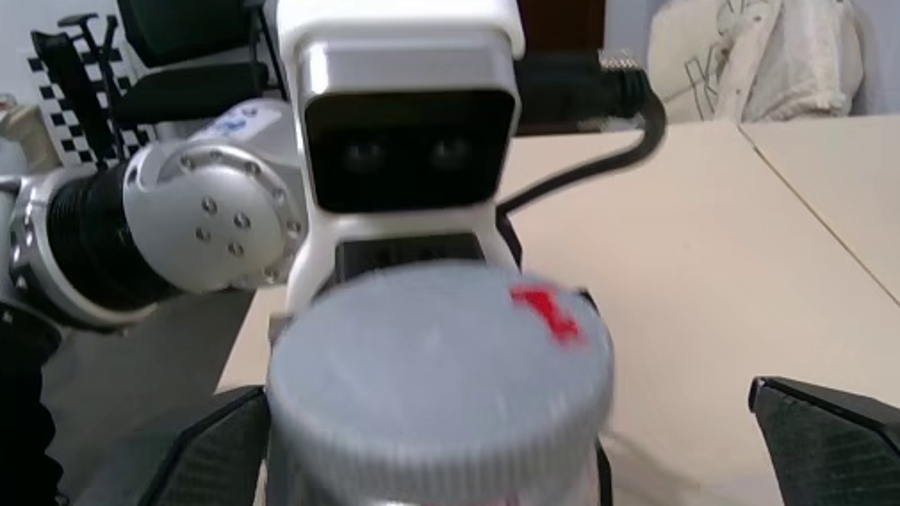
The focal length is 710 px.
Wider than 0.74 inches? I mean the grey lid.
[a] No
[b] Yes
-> [b] Yes
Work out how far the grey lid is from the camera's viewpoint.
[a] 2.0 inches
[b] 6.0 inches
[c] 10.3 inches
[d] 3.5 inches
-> [d] 3.5 inches
